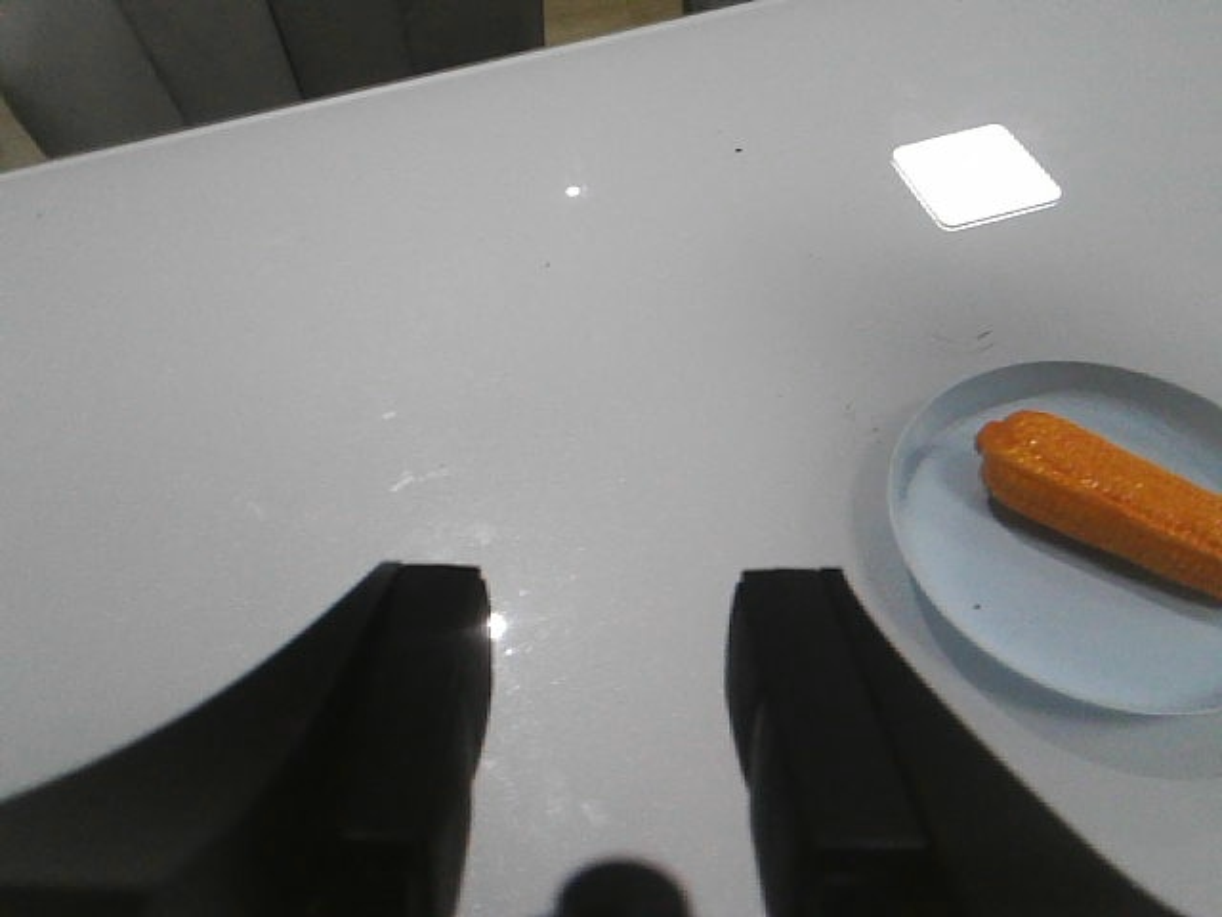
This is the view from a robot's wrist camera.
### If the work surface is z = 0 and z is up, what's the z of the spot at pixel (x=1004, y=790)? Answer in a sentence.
It's 0.312 m up.

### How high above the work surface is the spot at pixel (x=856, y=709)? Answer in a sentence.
Its height is 0.306 m.

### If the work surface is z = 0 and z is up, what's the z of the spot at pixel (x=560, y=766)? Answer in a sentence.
It's 0.000 m up.

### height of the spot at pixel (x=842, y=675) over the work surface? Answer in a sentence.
It's 0.303 m up.

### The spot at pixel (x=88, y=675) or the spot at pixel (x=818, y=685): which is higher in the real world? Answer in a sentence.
The spot at pixel (x=818, y=685) is higher.

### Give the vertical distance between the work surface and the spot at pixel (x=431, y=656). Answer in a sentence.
It's 0.304 m up.

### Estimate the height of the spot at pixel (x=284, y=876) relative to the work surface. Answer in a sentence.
Its height is 0.318 m.

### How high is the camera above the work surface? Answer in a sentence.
The camera is at 0.393 m.

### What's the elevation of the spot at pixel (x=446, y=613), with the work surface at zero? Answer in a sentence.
Its height is 0.300 m.

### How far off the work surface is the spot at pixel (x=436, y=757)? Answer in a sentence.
It's 0.311 m up.

